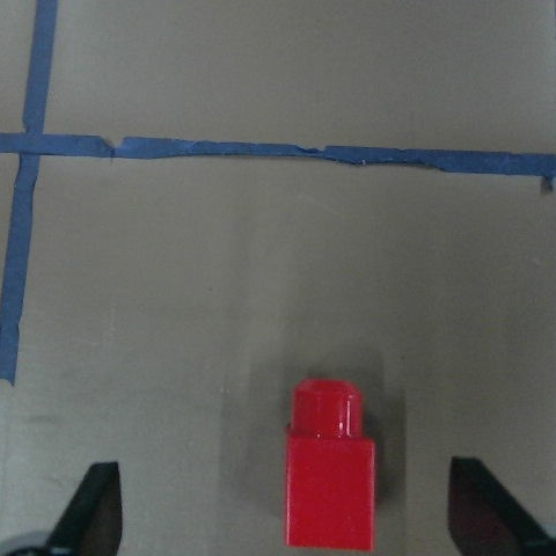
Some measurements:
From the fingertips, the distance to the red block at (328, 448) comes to 34 mm.
